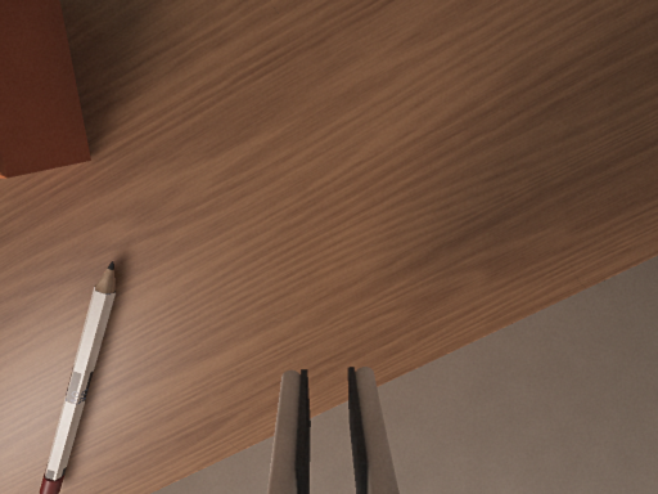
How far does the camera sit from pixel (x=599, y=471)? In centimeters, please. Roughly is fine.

44 centimeters

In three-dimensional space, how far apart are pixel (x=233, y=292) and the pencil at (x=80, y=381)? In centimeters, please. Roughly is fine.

7 centimeters

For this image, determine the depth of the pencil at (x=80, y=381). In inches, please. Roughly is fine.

7 inches

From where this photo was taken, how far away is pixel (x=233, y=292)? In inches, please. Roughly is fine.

7 inches

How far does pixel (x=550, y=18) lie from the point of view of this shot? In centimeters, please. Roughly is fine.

15 centimeters

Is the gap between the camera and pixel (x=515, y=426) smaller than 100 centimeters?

yep

